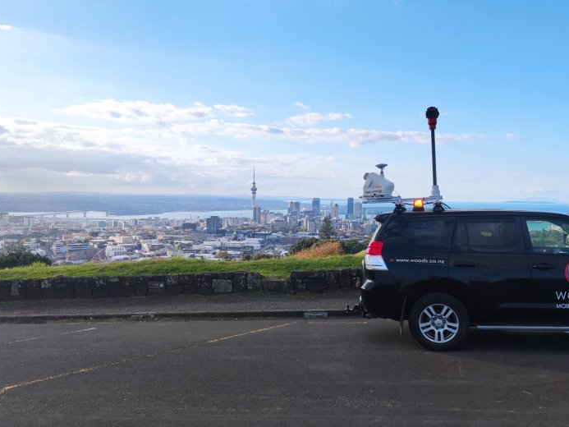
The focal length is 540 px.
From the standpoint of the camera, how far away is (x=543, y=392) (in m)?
4.87

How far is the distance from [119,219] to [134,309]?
21.7 meters

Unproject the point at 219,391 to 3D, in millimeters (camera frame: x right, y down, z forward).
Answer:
(-618, 1714, 5242)

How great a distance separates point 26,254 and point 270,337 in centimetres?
1171

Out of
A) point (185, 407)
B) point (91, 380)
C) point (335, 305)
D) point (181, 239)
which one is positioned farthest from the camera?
point (181, 239)

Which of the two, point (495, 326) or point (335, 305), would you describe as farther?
point (335, 305)

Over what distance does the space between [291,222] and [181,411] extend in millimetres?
21015

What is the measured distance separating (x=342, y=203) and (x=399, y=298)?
55.6 ft

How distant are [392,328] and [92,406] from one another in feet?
14.5

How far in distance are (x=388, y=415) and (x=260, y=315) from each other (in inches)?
195

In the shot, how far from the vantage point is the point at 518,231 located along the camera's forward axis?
6474 millimetres

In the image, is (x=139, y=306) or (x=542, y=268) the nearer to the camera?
(x=542, y=268)

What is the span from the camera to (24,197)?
3330 centimetres

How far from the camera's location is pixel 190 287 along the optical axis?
10862 millimetres

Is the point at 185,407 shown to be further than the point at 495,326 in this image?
No

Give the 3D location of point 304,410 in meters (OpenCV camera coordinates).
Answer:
(0.17, 1.69, 4.63)

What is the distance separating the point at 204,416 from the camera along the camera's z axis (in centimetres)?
458

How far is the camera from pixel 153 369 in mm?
6130

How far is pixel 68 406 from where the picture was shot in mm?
4972

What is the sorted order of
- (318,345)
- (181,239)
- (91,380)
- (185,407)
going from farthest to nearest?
(181,239) > (318,345) > (91,380) > (185,407)

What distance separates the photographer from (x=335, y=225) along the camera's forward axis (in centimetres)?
2074

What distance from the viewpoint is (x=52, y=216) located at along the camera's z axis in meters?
29.8

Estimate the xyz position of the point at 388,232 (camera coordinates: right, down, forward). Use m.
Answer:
(1.33, 0.25, 6.79)
